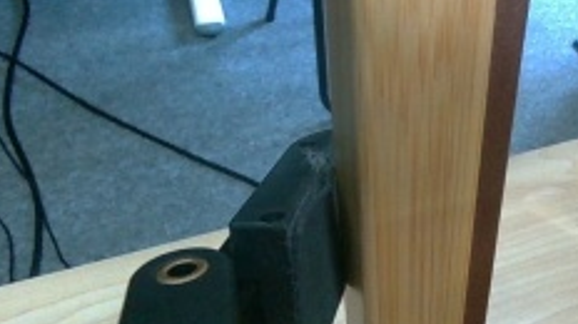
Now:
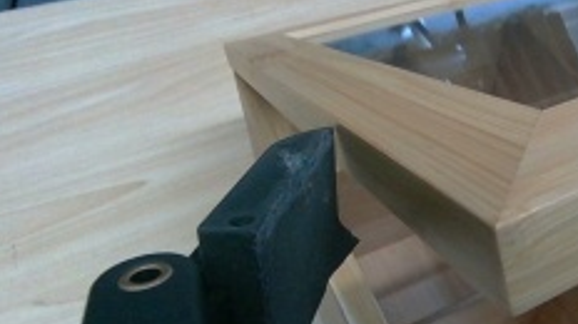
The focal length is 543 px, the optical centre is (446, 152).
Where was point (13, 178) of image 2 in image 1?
out of view
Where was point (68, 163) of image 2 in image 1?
out of view
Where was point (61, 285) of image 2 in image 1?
out of view
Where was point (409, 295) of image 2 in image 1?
out of view
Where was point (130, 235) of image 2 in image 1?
out of view
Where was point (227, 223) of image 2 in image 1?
on the gripper
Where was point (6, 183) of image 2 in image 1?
out of view
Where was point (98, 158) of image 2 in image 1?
out of view
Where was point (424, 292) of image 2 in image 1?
out of view
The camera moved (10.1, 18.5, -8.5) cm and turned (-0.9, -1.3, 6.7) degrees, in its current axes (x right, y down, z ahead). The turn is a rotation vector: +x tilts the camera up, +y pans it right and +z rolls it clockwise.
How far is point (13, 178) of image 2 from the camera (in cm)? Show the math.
In image 1: out of view, so can't triangulate
Estimated depth ~ 28.6 cm
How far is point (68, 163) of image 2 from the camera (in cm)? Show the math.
In image 1: out of view, so can't triangulate
Estimated depth ~ 29.5 cm
